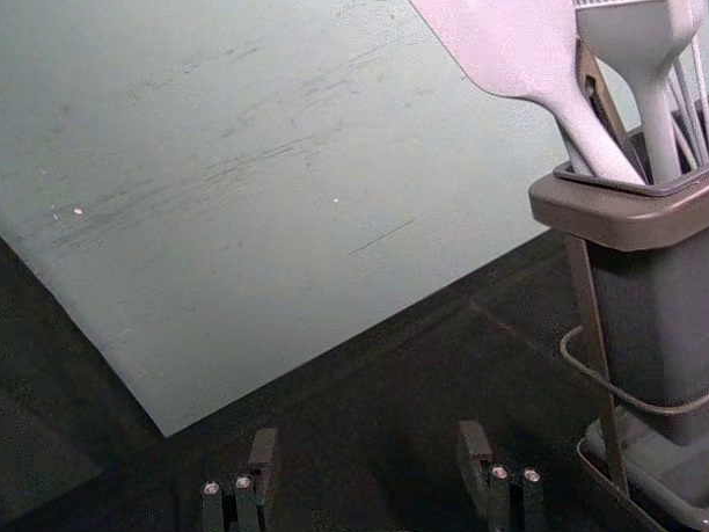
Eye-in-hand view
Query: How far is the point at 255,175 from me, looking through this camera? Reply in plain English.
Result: The point at 255,175 is at a depth of 646 millimeters.
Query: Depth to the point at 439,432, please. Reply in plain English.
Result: The picture puts the point at 439,432 at a depth of 314 millimeters.
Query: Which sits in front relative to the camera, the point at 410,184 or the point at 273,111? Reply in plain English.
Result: Between the point at 410,184 and the point at 273,111, the one closer to the camera is the point at 273,111.
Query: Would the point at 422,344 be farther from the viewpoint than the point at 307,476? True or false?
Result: True
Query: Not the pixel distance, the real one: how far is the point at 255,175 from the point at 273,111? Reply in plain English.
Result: The actual distance between the point at 255,175 and the point at 273,111 is close to 92 millimeters.
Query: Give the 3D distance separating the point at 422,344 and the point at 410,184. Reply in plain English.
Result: Straight-line distance, the point at 422,344 to the point at 410,184: 393 millimeters.
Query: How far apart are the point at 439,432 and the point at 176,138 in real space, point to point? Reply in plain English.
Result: Measured in 3D, the distance from the point at 439,432 to the point at 176,138 is 494 millimeters.
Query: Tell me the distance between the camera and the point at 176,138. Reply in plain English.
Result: Relative to the camera, the point at 176,138 sits at a depth of 595 millimeters.
